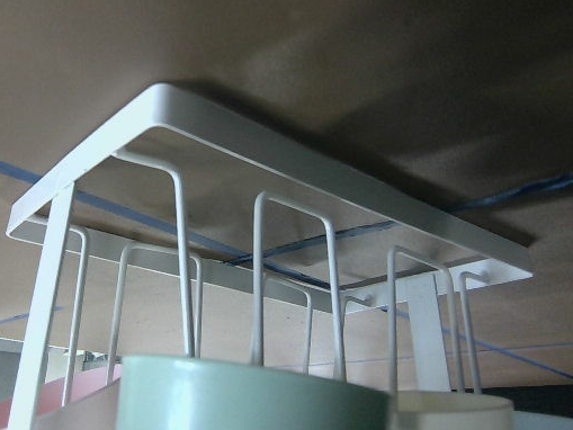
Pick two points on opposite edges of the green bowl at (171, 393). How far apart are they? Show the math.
Physical size ≈ 6.6 cm
Opposite edges: (121, 392), (381, 392)
Size in the image = 381 − 121 = 260 px
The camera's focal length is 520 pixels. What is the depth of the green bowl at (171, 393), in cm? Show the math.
Distance = focal length × physical size ÷ size in the image = 520 × 6.6 ÷ 260 = 13.2 cm
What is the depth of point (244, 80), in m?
0.15
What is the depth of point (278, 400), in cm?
11.5
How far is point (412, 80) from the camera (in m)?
0.15
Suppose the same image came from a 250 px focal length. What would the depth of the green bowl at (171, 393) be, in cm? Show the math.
Distance = focal length × physical size ÷ size in the image = 250 × 6.6 ÷ 260 = 6.3 cm
